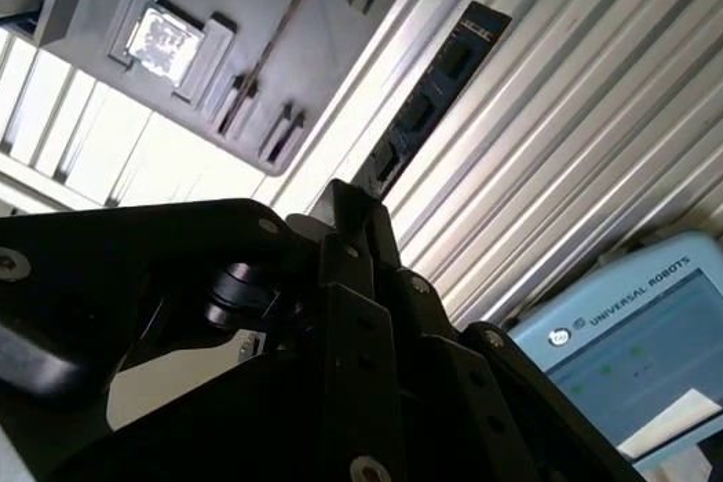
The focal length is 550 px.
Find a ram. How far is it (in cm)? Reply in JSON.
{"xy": [435, 90], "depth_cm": 14.4}
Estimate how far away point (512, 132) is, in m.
0.372
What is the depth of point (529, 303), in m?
0.443
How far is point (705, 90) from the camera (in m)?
0.359
